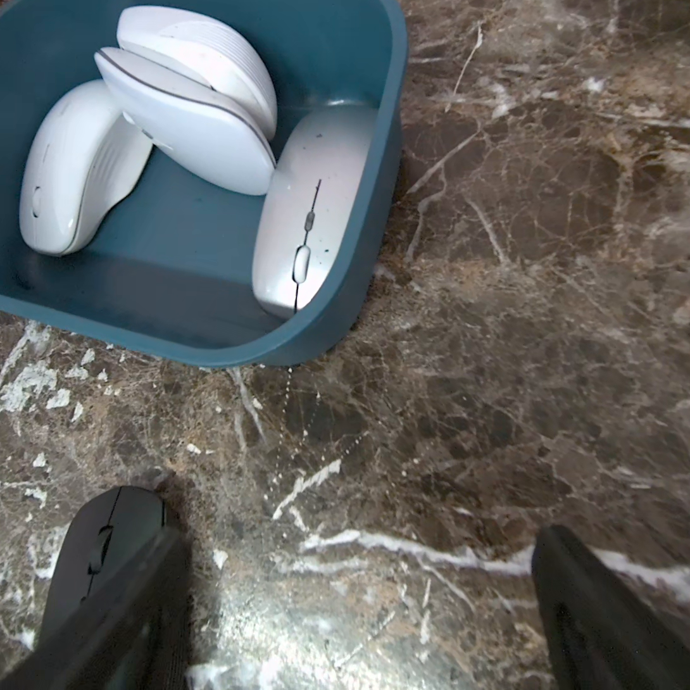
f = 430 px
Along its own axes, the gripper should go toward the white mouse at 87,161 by 151 millimetres left and 52 millimetres up.
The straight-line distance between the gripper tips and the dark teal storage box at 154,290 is 190 millimetres.
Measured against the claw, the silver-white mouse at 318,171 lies left.
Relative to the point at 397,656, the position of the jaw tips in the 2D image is higher.
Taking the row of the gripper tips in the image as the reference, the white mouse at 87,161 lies above it.
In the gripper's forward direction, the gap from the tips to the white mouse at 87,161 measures 182 millimetres.
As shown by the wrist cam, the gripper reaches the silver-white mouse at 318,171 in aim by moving up.
